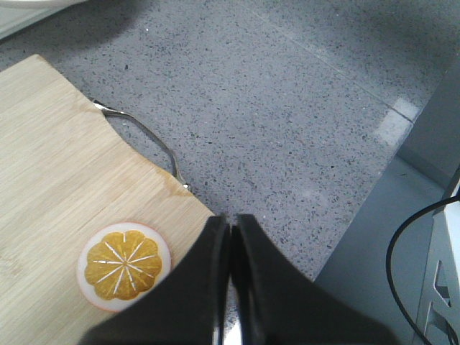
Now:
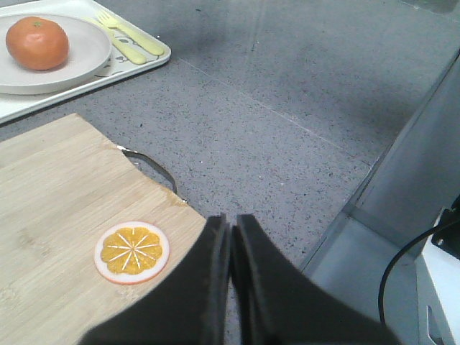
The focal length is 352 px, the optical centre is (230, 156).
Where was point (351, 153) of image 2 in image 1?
[391, 105]
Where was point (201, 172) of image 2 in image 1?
[206, 138]
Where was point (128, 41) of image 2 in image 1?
out of view
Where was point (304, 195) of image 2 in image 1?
[331, 167]
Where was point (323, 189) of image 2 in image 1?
[354, 158]
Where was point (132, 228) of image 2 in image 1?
[123, 233]
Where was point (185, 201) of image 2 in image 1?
[187, 187]
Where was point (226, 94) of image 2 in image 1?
[235, 16]
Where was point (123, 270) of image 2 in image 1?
[115, 294]
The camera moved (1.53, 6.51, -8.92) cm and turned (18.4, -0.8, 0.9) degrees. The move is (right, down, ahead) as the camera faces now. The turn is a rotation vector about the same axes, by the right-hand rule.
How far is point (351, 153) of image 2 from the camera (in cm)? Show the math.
In image 1: (391, 105)
Lens distortion: small
With the camera's turn undone = (391, 105) rotated by (-18.4, 0.8, -0.9) degrees = (398, 216)
Shift in y = 216 - 153 = 63 px
Pixels from centre = 216 - 156 = 60 px
Depth = (focal length * move down - pixels from centre * move ahead) / shift = (352 * 6.51 - 60 * (-8.92)) / 63 = (2291.52 - (-535.2)) / 63 = 2826.72 / 63 = 44.9 cm
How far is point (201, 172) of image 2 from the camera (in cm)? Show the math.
In image 1: (206, 138)
Lens distortion: small
With the camera's turn undone = (206, 138) rotated by (-18.4, 0.8, -0.9) degrees = (211, 254)
Shift in y = 254 - 172 = 82 px
Pixels from centre = 254 - 156 = 98 px
Depth = (focal length * move down - pixels from centre * move ahead) / shift = (352 * 6.51 - 98 * (-8.92)) / 82 = (2291.52 - (-874.16)) / 82 = 3165.68 / 82 = 38.6 cm
